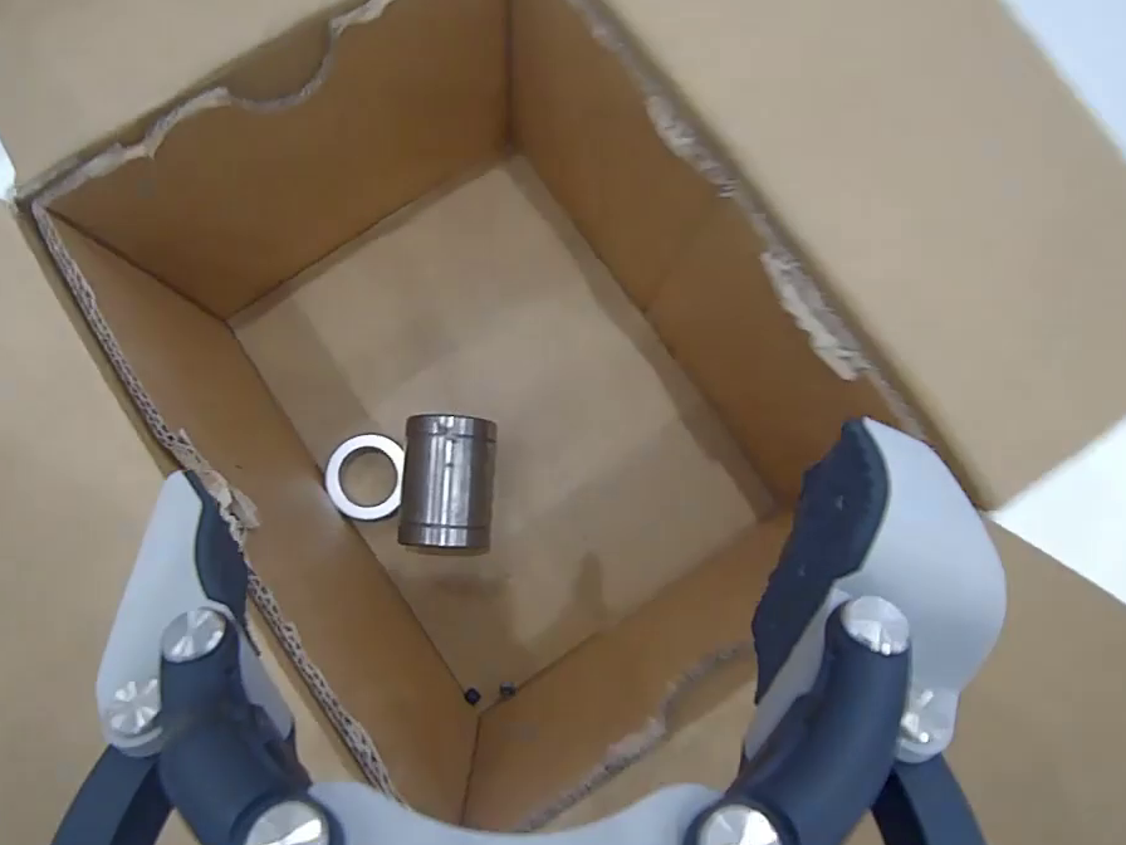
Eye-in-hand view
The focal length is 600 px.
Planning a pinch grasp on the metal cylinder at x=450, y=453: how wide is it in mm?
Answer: 47
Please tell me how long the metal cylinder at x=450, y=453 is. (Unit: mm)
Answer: 68
